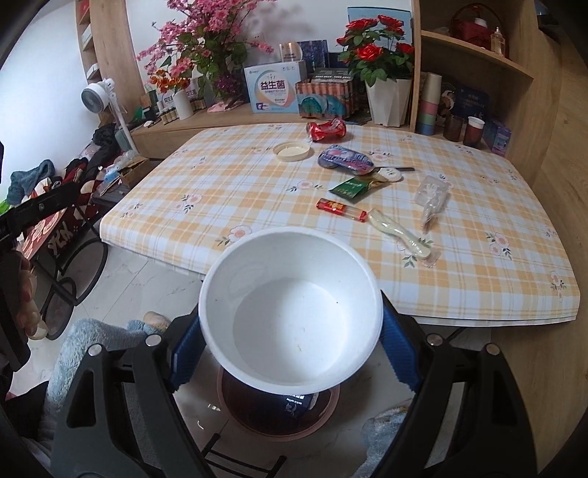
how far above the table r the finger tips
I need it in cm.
13.9

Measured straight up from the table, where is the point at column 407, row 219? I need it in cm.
0.0

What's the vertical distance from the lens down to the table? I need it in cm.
25.8

